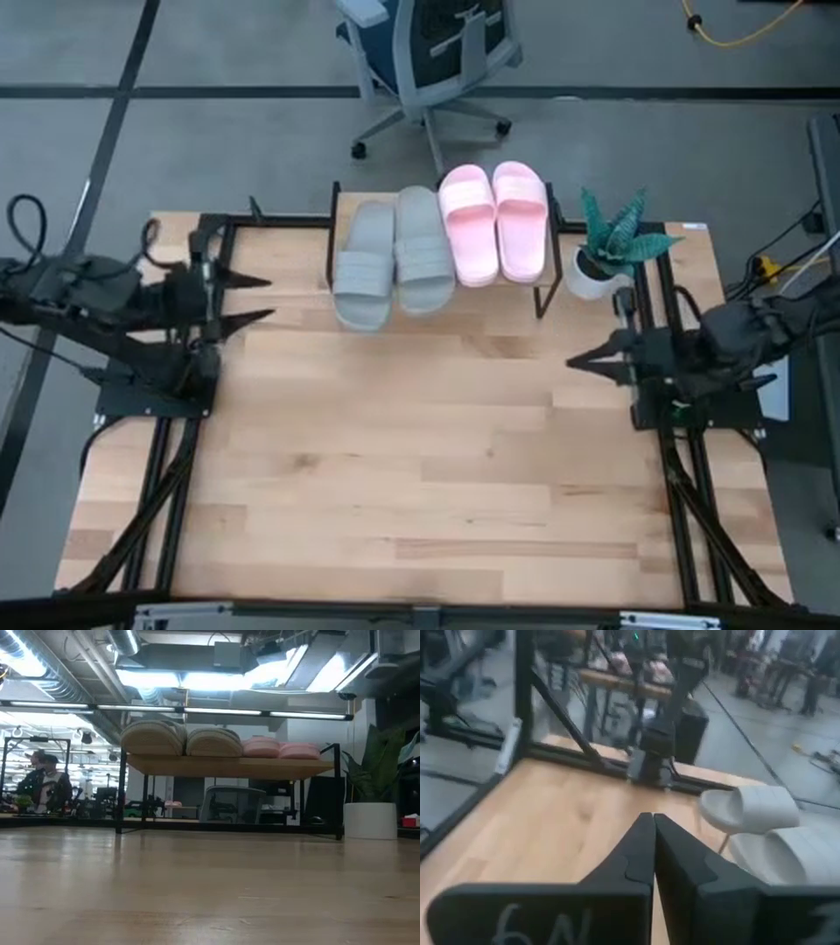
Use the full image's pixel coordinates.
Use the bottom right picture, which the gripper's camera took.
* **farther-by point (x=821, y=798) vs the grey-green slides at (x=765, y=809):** 238 cm
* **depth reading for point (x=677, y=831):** 9 cm
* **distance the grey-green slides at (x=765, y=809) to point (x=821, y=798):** 292 cm
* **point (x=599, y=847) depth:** 55 cm
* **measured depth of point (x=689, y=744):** 253 cm
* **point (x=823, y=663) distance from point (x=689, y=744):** 369 cm
